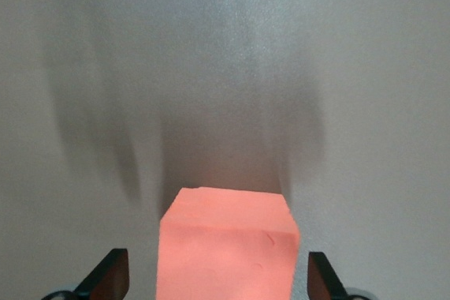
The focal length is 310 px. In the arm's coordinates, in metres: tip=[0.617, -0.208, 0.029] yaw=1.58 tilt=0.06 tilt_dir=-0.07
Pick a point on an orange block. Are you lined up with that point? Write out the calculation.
Orange block: at (224, 271)
Spot straight below the gripper: (218, 267)
Offset right in the picture ≈ 0.004 m
Offset up in the picture ≈ 0.012 m
Picture right, in the arm's axes = (cos(yaw), sin(yaw)) = (cos(1.58), sin(1.58)) = (-0.009, 1.000)
Picture up, in the arm's axes = (-sin(yaw), cos(yaw)) = (-1.000, -0.009)
Move = offset right × picture right + offset up × picture up = 0.004 × (-0.009, 1.000) + 0.012 × (-1.000, -0.009) = (-0.012, 0.004) m
Target = tip + move = (0.617, -0.208) + (-0.012, 0.004) = (0.605, -0.204) m
Length of the move = √((-0.012)² + 0.004²) = 0.013 m
Lined up (within 0.02 m)? 0.013 < 0.02, so yes
